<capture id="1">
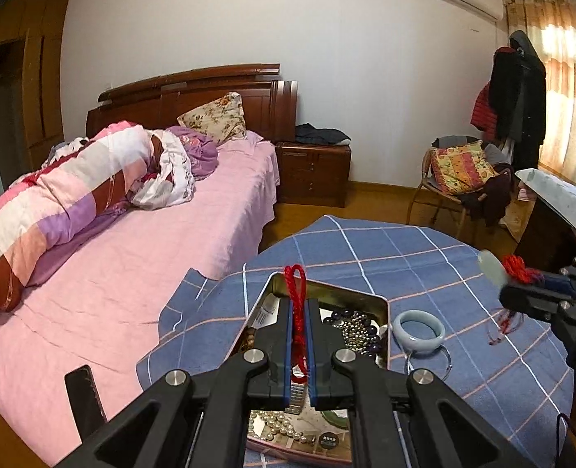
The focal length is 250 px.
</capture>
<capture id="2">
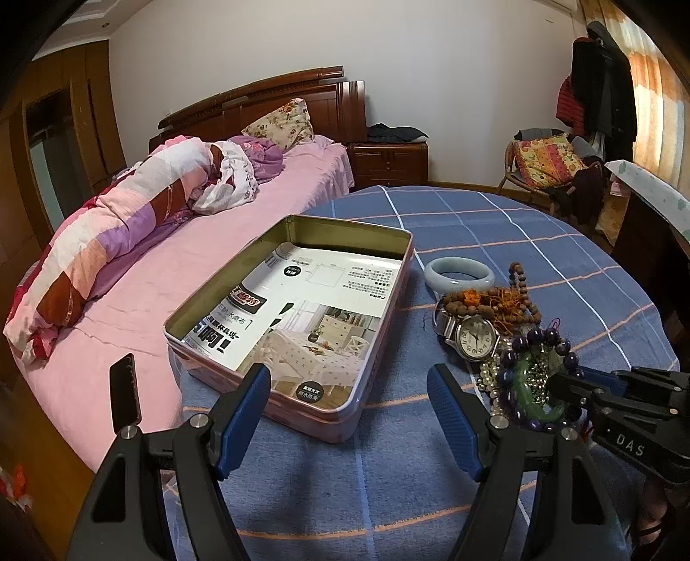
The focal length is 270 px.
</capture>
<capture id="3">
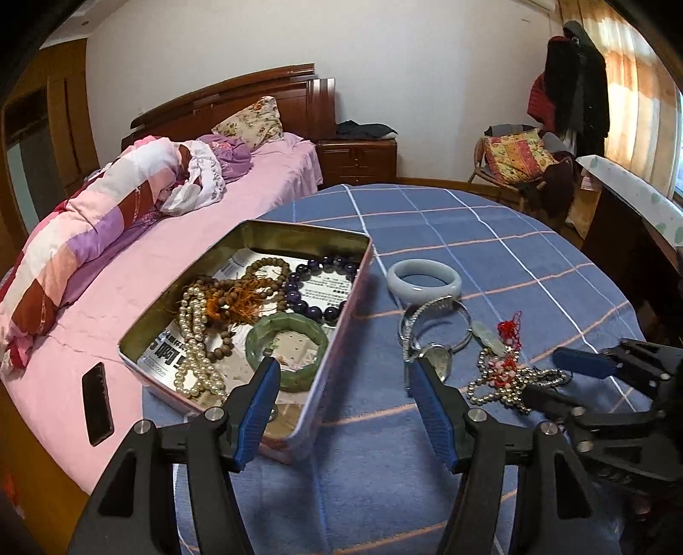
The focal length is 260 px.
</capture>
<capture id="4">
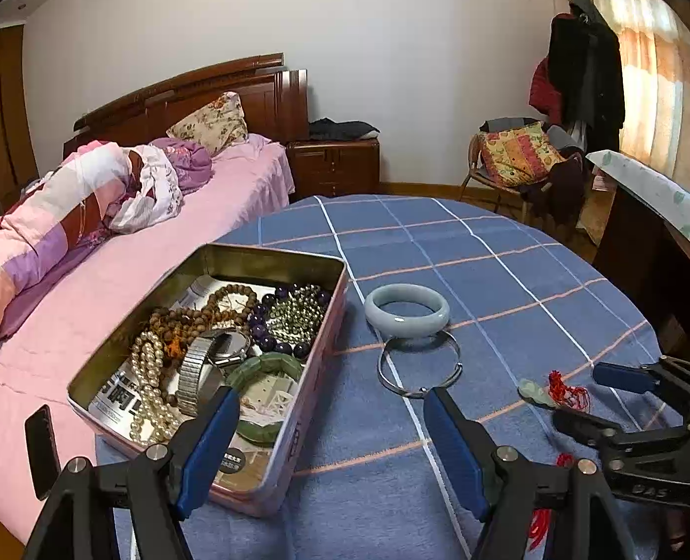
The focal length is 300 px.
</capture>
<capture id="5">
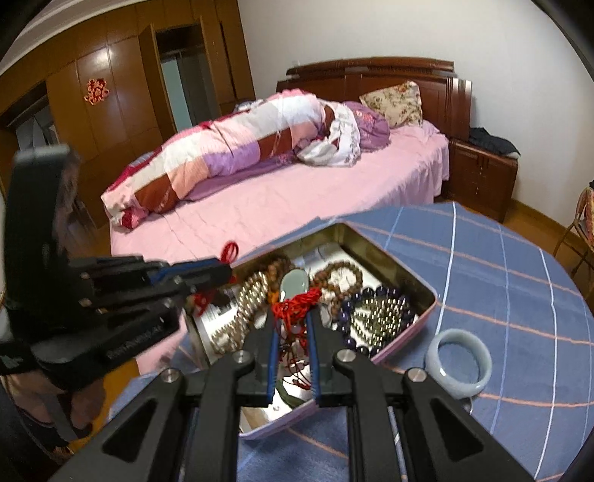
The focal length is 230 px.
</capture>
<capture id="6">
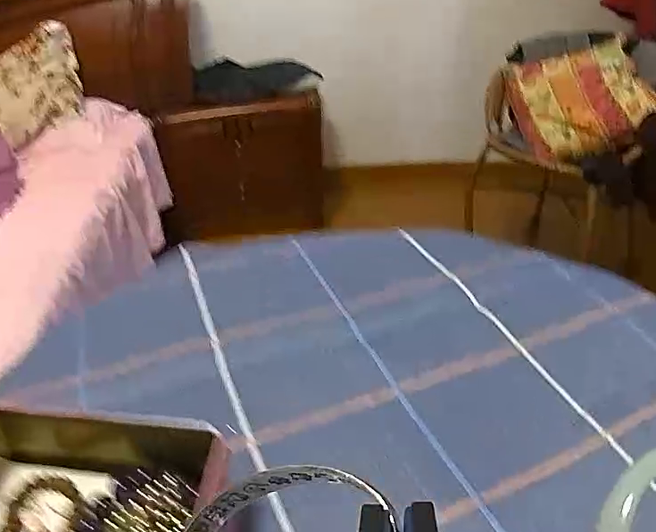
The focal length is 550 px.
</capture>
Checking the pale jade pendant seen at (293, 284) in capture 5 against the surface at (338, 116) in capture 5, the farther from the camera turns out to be the surface at (338, 116) in capture 5.
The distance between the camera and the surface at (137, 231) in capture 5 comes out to 2.5ft.
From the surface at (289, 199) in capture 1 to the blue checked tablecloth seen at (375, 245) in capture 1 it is 4.8ft.
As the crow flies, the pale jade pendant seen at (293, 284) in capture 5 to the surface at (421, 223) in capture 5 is 0.9ft.
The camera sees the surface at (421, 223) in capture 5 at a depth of 1.0ft.
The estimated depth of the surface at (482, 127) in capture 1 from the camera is 4.8ft.
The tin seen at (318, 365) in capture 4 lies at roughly 0.6ft from the camera.
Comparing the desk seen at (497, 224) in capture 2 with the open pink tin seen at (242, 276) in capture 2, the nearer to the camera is the open pink tin.
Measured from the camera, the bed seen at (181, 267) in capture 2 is 2.0ft away.
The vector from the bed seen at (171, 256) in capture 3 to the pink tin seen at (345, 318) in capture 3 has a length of 2.1ft.
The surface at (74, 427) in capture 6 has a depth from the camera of 0.8ft.
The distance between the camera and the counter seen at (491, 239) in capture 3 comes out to 1.0ft.
